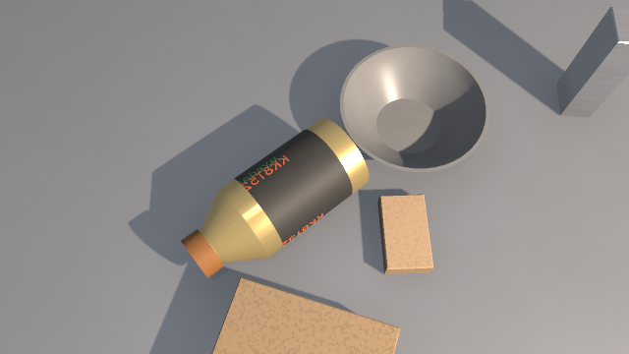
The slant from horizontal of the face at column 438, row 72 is 49°.
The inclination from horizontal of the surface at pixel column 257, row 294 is 0°.
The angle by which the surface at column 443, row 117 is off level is 42°.
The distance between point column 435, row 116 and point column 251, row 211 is 17.3 centimeters.
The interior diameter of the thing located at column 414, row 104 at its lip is 10.3 centimeters.
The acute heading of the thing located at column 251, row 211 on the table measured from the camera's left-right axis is 39°.
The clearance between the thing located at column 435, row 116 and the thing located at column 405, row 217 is 1.8 centimeters.
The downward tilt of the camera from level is 65°.
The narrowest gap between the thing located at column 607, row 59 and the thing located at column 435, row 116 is 6.8 centimeters.
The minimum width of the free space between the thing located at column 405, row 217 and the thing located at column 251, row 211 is 1.3 centimeters.
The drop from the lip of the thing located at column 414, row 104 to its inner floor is 3.0 centimeters.
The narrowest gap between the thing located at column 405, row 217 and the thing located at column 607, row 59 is 13.7 centimeters.
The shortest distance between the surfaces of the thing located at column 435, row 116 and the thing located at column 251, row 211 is 0.8 centimeters.
